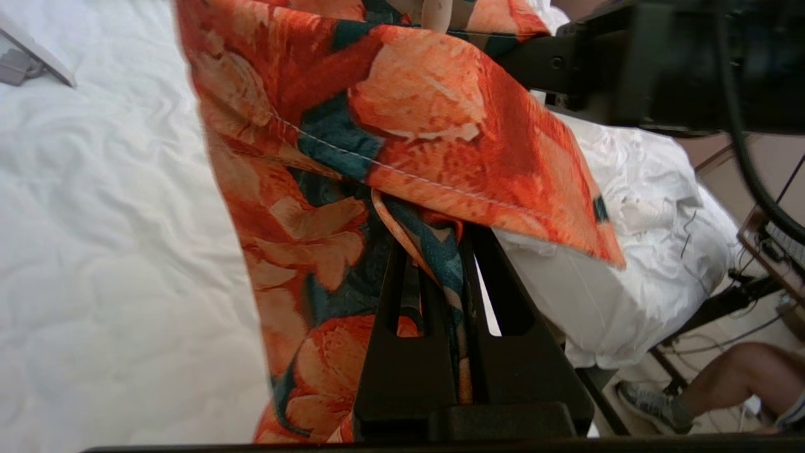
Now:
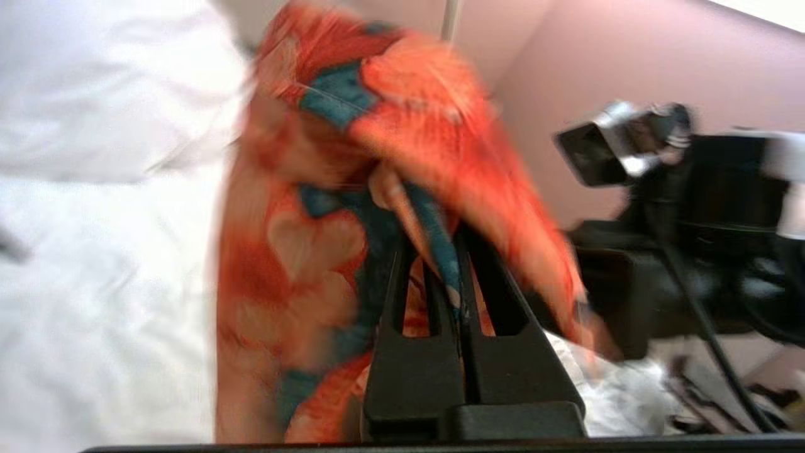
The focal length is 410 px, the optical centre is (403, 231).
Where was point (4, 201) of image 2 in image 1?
[36, 17]
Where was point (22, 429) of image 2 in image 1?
[107, 241]
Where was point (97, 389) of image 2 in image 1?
[164, 210]
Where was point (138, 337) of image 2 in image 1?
[194, 163]
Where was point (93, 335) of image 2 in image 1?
[151, 160]
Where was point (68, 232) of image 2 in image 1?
[108, 53]
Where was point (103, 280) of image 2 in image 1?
[151, 106]
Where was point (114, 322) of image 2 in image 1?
[169, 148]
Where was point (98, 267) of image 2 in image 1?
[144, 91]
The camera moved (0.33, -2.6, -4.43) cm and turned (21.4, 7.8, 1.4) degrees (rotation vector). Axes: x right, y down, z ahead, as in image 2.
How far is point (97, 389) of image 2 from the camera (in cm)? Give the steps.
Match in image 1: (164, 210)
Lens distortion: small
Without the rotation = (164, 210) rotated by (-21.4, -7.8, -1.4) degrees = (66, 382)
Parallax in x = 66 − 97 = -31 px
Pixels from centre = 66 − 403 = -337 px
Depth = (focal length × move right − pixels from centre × move ahead) ÷ parallax = (410 × 0.33 − (-337) × (-4.43)) ÷ (-31) = (135.3 − 1492.91) ÷ (-31) = -1357.61 ÷ (-31) = 43.8 cm
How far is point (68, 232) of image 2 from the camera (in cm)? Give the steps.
Match in image 1: (108, 53)
Lens distortion: small
Without the rotation = (108, 53) rotated by (-21.4, -7.8, -1.4) degrees = (43, 214)
Parallax in x = 43 − 68 = -25 px
Pixels from centre = 43 − 403 = -360 px
Depth = (focal length × move right − pixels from centre × move ahead) ÷ parallax = (410 × 0.33 − (-360) × (-4.43)) ÷ (-25) = (135.3 − 1594.8) ÷ (-25) = -1459.5 ÷ (-25) = 58.4 cm
